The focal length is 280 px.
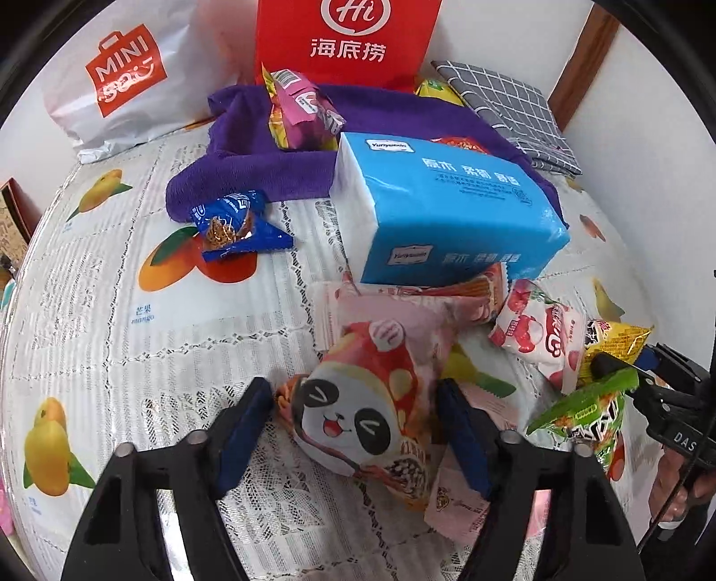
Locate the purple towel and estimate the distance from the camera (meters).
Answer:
(381, 116), 0.288 meters

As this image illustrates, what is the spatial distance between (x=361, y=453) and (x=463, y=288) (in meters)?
0.103

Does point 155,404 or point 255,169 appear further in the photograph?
point 255,169

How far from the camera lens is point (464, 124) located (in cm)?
30.3

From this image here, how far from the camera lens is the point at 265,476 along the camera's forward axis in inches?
3.99

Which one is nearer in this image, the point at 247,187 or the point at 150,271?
the point at 150,271

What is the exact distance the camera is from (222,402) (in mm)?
115

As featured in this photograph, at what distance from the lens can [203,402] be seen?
0.113 metres

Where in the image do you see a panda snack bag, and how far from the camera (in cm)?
(367, 402), 8.9 cm

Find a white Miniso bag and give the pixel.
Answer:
(120, 80)

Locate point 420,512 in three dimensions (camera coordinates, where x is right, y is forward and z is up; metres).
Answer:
(0.032, 0.101, -0.095)

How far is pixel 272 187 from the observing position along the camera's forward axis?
0.171 metres

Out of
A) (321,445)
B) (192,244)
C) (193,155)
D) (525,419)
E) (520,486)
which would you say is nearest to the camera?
(520,486)

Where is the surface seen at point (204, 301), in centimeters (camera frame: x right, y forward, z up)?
(-8.2, 13.7, 0.5)

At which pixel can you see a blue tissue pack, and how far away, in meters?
(447, 209), 0.120 meters

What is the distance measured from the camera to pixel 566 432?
0.124 m

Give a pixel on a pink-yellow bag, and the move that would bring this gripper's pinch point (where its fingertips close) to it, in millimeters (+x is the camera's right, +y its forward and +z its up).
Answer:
(300, 111), offset (-35, 14, 166)

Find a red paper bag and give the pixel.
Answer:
(344, 40)

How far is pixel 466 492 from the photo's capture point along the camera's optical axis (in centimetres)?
8.9

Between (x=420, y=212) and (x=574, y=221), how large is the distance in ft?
1.086

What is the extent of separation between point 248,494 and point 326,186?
0.194 metres

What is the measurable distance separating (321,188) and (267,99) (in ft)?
0.642

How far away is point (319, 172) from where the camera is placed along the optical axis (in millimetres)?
172
